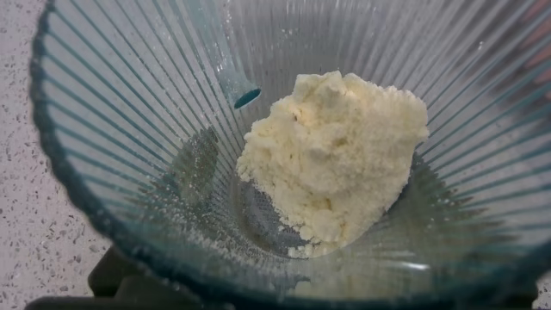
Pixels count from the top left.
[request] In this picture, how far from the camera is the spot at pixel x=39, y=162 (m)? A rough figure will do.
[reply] Around 0.19 metres.
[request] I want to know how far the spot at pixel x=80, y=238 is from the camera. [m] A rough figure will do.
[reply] Around 0.17 metres.
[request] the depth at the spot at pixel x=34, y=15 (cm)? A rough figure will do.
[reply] Around 23 centimetres.
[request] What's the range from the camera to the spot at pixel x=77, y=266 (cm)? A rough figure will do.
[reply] Around 17 centimetres.
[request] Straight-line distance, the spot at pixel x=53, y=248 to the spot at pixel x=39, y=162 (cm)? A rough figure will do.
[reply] Around 6 centimetres.
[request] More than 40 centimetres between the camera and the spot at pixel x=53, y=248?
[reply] No.
